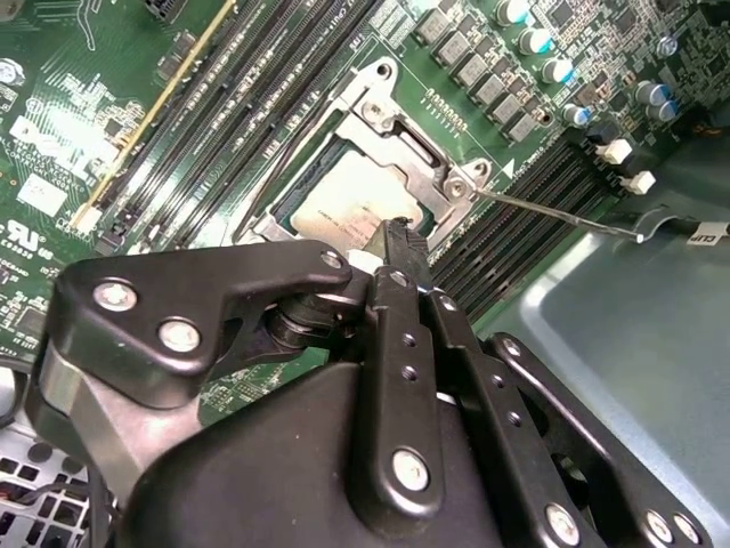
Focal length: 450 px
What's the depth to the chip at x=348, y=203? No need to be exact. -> 176 mm
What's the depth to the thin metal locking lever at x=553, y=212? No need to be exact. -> 149 mm
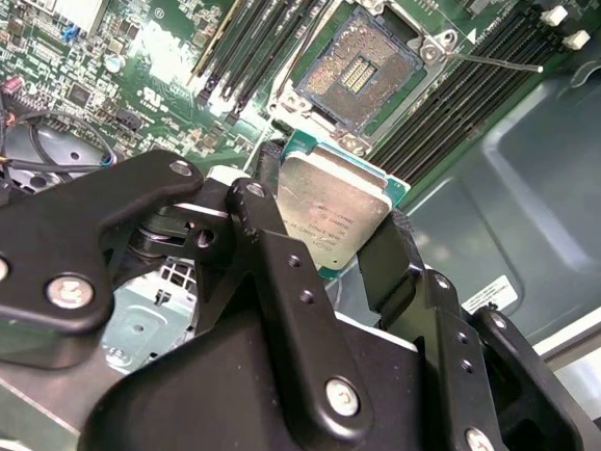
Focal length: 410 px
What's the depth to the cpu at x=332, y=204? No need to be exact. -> 147 mm
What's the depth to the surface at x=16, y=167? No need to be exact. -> 259 mm
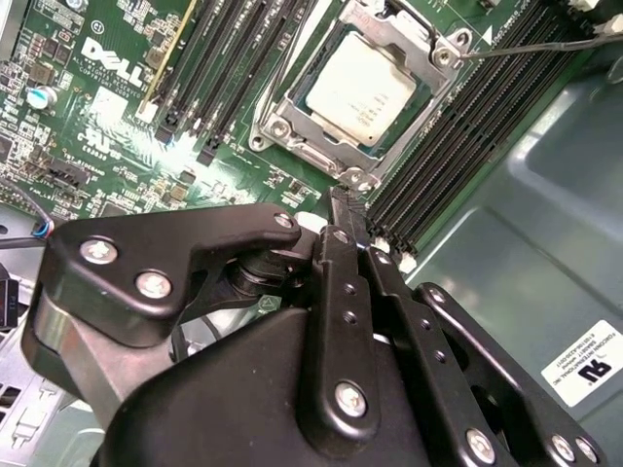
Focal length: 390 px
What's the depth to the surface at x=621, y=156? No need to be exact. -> 163 mm
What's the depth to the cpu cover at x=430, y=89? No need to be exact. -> 188 mm
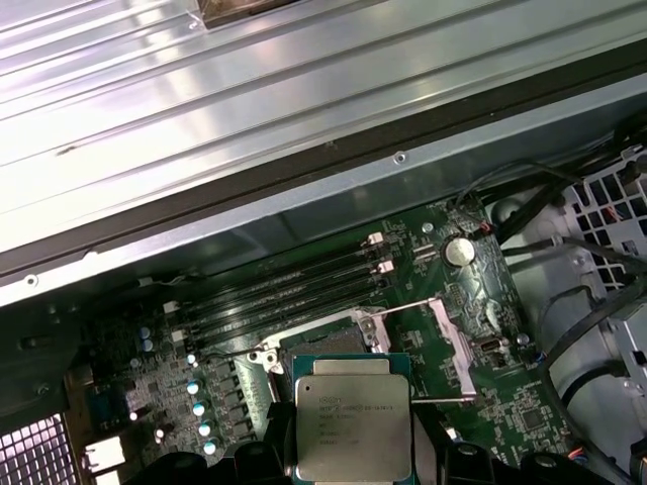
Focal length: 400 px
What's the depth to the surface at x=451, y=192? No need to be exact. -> 283 mm
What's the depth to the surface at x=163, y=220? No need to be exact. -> 141 mm
